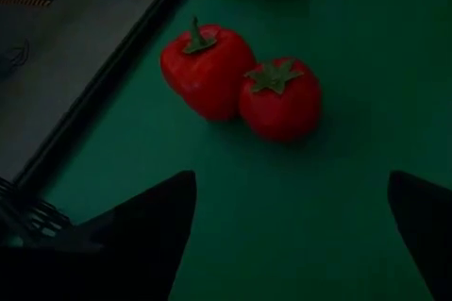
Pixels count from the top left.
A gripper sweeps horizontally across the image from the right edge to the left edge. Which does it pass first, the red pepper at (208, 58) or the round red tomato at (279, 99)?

the round red tomato

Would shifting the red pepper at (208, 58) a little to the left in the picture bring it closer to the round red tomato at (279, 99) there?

no

